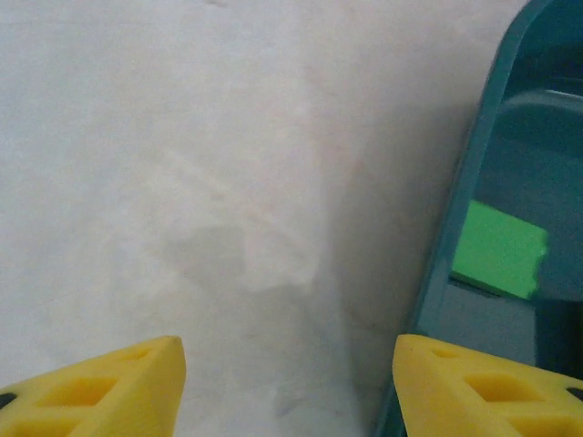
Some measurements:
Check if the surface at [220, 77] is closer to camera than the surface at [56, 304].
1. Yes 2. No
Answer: 2
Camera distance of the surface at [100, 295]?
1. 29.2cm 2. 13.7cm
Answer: 2
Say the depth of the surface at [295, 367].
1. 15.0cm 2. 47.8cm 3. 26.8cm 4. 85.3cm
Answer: 1
